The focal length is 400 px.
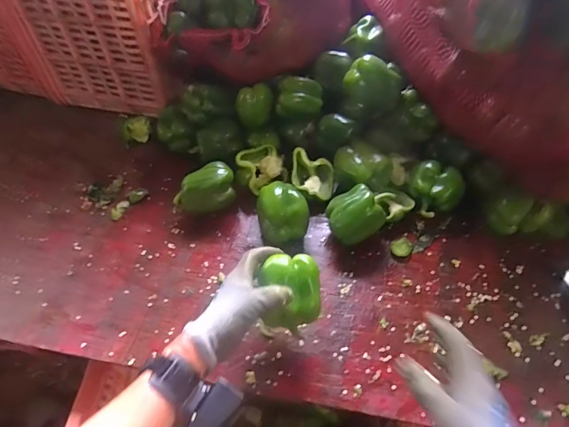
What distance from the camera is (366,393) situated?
1.598ft

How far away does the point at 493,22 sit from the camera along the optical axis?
20.83 inches

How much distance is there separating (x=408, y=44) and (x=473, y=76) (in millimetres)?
161

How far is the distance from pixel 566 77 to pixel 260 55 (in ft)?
1.486

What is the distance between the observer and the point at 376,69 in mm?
654

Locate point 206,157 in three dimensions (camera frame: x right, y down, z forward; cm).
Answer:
(-14.2, -10.3, 72.9)

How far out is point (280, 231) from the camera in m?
0.606

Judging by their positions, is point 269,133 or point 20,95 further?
point 20,95

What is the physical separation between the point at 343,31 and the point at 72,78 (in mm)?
578

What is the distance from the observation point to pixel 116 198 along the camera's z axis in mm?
707

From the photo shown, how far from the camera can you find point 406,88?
0.705 m

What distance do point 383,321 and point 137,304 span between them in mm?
345

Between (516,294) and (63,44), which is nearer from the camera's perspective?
(516,294)

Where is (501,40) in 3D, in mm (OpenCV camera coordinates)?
(293, -233, 535)

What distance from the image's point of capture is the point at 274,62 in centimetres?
69.7

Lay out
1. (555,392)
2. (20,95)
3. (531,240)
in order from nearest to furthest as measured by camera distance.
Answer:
(555,392), (531,240), (20,95)

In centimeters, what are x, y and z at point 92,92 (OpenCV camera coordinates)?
(-41.5, -26.1, 86.0)

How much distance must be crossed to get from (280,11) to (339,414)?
694 millimetres

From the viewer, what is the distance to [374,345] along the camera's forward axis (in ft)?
1.721

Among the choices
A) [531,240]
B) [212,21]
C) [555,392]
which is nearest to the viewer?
[555,392]

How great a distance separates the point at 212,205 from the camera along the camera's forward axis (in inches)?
25.19

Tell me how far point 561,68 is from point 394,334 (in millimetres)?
416

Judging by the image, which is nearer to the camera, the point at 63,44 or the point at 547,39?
the point at 547,39
